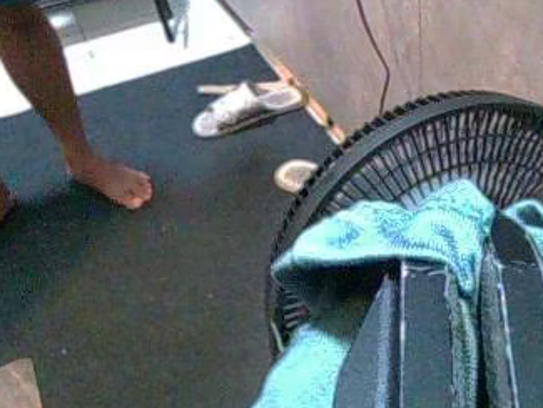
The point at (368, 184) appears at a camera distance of 496 millimetres.
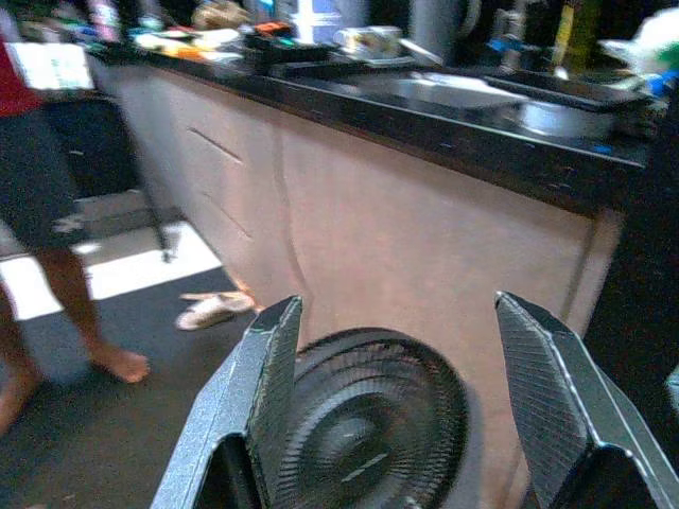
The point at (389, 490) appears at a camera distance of 546 millimetres.
